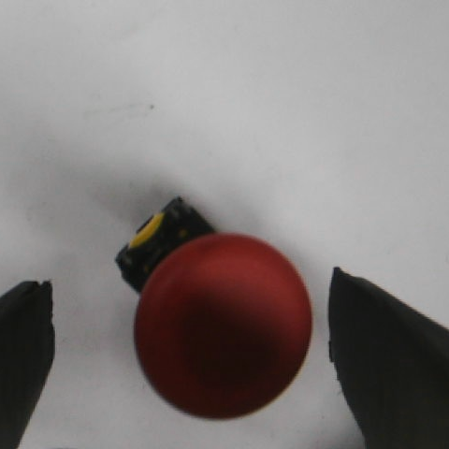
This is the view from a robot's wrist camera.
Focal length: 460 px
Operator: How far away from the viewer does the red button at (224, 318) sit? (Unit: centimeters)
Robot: Estimated at 9.5 cm.
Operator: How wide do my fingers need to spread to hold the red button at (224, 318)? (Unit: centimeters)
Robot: About 3.8 cm, judging by the image.
